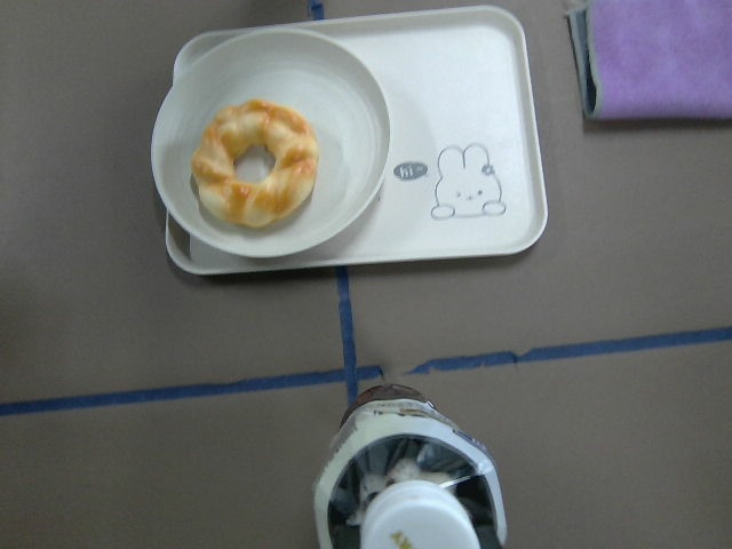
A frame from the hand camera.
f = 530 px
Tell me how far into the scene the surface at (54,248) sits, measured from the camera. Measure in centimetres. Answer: Close to 45.6 cm.
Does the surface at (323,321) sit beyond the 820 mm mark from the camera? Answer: No.
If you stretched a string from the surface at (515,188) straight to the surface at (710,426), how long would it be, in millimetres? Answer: ~228 mm
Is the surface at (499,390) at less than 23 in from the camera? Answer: Yes.
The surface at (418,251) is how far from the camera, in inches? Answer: About 16.8 in from the camera.
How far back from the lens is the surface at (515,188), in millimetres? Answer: The depth is 434 mm.
